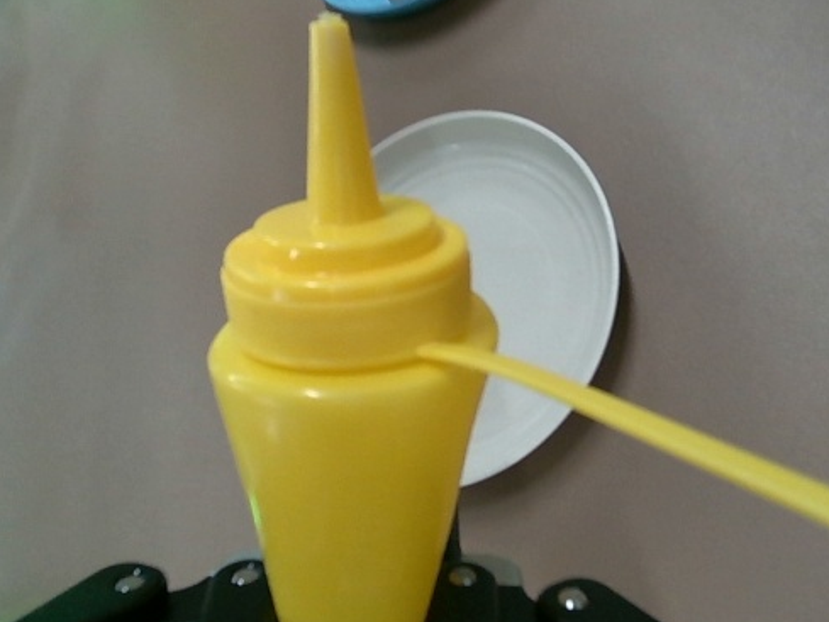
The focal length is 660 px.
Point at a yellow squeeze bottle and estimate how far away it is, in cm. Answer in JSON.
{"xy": [350, 427], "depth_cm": 8.5}
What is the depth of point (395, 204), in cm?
9.6
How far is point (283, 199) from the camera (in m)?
0.454
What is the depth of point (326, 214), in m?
0.090
